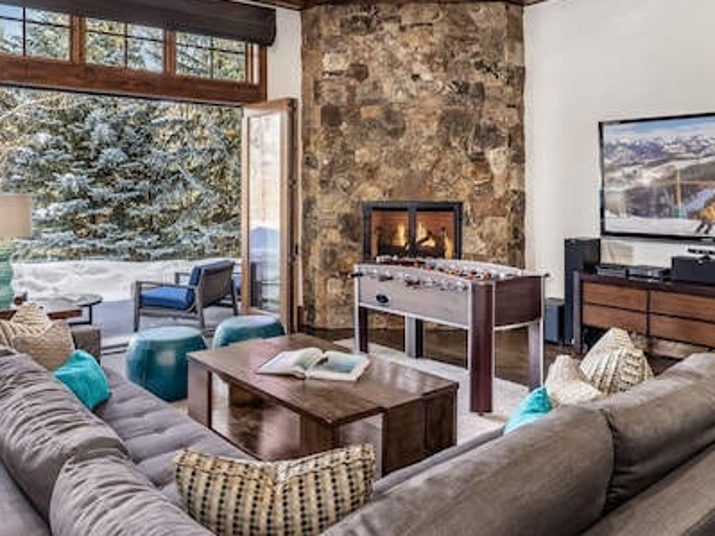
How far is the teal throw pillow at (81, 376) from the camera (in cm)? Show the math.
Edge pixels: (66, 360), (108, 399)
Real size: about 24.4 cm
Size in pixels = sqrt((108 - 66)^2 + (399 - 360)^2) = 57 px
Focal length: about 640 px
Distance = focal length * real size / size in pixels = 640 * 24.4 / 57 = 274.0 cm
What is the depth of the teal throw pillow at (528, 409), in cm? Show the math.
Edge pixels: (503, 429), (553, 404)
Real size: about 16.2 cm
Size in pixels = sqrt((553 - 503)^2 + (429 - 404)^2) = 56 px
Distance = focal length * real size / size in pixels = 640 * 16.2 / 56 = 185.1 cm
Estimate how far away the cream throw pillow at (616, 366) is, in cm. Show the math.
Edge pixels: (584, 377), (642, 349)
Real size: about 21.0 cm
Size in pixels = sqrt((642 - 584)^2 + (377 - 349)^2) = 64 px
Distance = focal length * real size / size in pixels = 640 * 21.0 / 64 = 210.0 cm
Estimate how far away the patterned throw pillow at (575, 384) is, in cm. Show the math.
Edge pixels: (546, 392), (601, 392)
Real size: about 16.8 cm
Size in pixels = 601 - 546 = 55 px
Distance = focal length * real size / size in pixels = 640 * 16.8 / 55 = 195.5 cm
